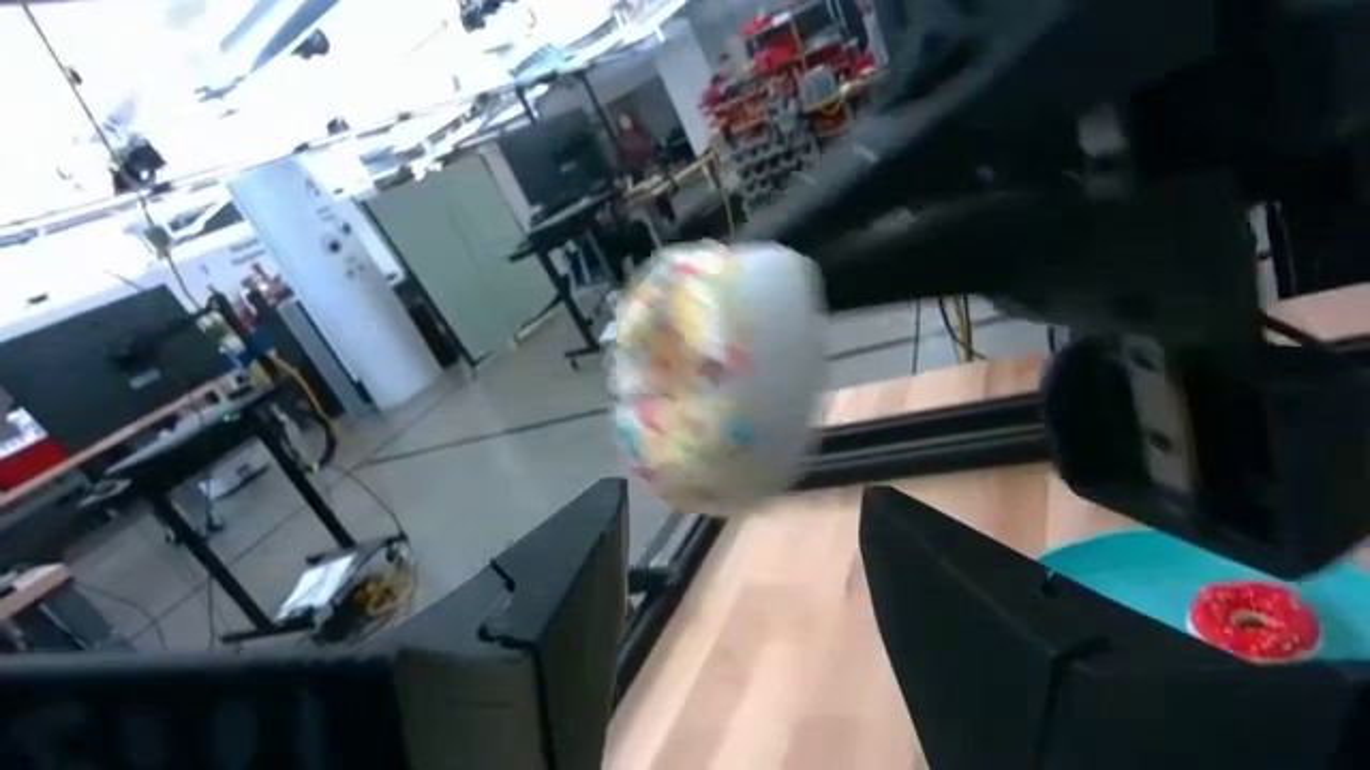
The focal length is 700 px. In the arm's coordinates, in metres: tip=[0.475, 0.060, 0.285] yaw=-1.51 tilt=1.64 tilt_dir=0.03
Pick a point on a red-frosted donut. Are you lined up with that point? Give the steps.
Red-frosted donut: pixel (1251, 621)
Where the gripper would land if lowered straight down: (755, 512)
Gap right in the image: about 0.175 m
Gap up in the image: about 0.176 m (measured in the arm's xy plane; from this camera angle, the point appears below the landing spot)
Image right, in the arm's axes = (cos(yaw), sin(yaw)) = (cos(-1.51), sin(-1.51)) = (0.061, -0.998)
Image up, in the arm's axes = (-sin(yaw), cos(yaw)) = (0.998, 0.061)
Move = gap right * image right + gap up * image up = 0.175 * (0.061, -0.998) + 0.176 * (0.998, 0.061) = (0.186, -0.164) m
Target = tip + move = (0.475, 0.060) + (0.186, -0.164) = (0.661, -0.104) m
Length of the move = sqrt(0.186^2 + (-0.164)^2) = 0.248 m
Lined up (within 0.02 m)? 0.248 >= 0.02, so no
